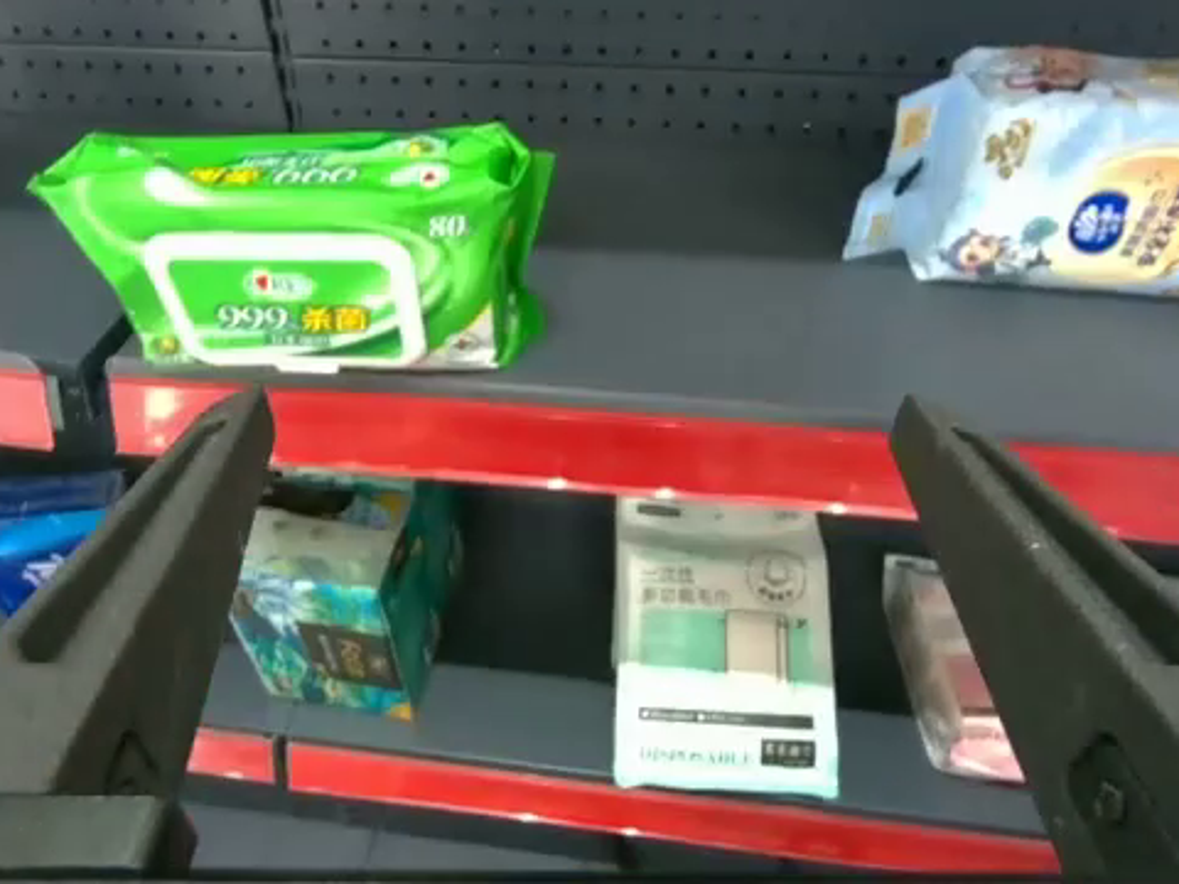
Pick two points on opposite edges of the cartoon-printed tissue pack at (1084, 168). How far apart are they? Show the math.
Actual size: about 11.2 cm
Edge pixels: (1079, 285), (1090, 52)
Apparent size = sqrt((1090 - 1079)^2 + (285 - 52)^2) = 233 px
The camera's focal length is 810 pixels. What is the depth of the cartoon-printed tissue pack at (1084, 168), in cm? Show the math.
Depth = focal length * actual size / apparent size = 810 * 11.2 / 233 = 38.9 cm
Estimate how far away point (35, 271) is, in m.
0.466
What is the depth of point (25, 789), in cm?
6.5
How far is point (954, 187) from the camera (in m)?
0.405
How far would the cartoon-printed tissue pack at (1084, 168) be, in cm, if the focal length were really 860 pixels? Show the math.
Depth = focal length * actual size / apparent size = 860 * 11.2 / 233 = 41.3 cm
